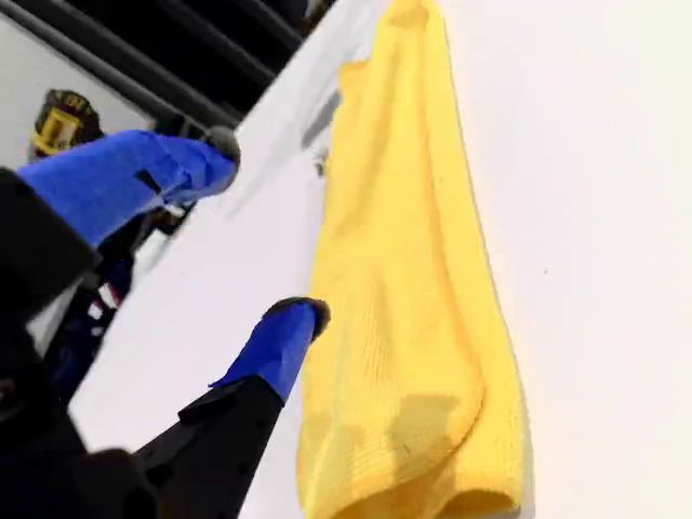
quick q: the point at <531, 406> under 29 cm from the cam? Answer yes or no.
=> Yes
